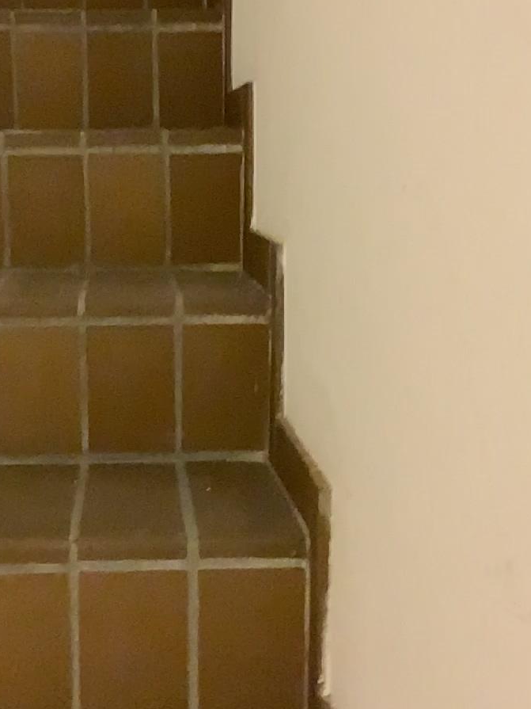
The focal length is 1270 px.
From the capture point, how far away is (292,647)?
45.5 inches

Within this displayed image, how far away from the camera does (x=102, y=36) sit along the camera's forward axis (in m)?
1.95

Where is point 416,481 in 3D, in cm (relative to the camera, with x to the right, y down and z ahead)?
(9, 8, 81)

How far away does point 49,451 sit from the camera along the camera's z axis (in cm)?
139

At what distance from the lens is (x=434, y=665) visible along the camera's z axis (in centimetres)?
77

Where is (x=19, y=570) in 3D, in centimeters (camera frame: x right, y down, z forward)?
(-22, 19, 112)

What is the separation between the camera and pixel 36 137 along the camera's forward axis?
164 cm

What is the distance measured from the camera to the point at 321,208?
1.12m

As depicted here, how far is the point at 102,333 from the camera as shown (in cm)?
138

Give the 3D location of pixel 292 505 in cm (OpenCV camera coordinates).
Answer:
(2, 14, 119)

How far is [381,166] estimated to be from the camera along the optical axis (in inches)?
35.3

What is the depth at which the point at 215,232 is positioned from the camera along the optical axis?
1.66 meters
